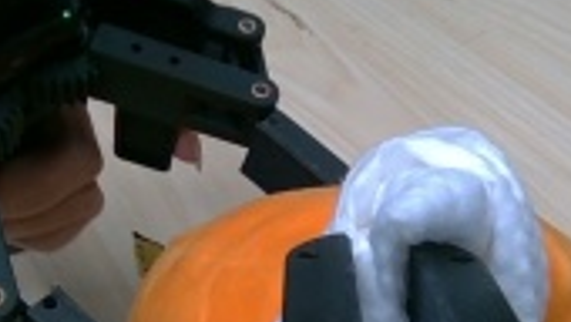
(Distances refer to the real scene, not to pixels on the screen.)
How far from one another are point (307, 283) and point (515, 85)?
0.30 metres

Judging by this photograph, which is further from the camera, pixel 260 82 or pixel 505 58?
pixel 505 58

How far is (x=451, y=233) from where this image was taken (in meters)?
0.09

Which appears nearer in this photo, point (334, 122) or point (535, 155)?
point (535, 155)

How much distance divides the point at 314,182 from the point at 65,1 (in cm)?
7.8

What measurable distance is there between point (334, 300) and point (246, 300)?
0.04 m

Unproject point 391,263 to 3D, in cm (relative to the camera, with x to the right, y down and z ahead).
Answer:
(1.4, 1.3, 9.4)

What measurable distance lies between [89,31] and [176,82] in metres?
0.03

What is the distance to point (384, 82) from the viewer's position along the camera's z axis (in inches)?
14.84

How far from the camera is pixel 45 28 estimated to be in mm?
188

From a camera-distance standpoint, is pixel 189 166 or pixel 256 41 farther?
pixel 189 166

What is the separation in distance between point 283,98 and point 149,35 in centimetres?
16.9

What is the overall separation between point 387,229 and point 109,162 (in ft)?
0.92

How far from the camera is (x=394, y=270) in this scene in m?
0.09

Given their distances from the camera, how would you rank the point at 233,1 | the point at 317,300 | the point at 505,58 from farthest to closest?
the point at 233,1, the point at 505,58, the point at 317,300

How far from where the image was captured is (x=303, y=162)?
188 millimetres

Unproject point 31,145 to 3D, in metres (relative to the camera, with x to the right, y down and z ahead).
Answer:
(-0.071, -0.004, 0.210)

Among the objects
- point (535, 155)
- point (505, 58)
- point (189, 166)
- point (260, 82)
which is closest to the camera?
point (260, 82)

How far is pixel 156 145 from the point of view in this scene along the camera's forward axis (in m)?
0.22

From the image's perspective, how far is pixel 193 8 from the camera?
8.07 inches

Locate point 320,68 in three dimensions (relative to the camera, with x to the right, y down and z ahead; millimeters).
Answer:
(19, -48, 392)

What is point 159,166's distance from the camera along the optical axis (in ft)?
0.76

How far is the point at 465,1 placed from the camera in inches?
16.82
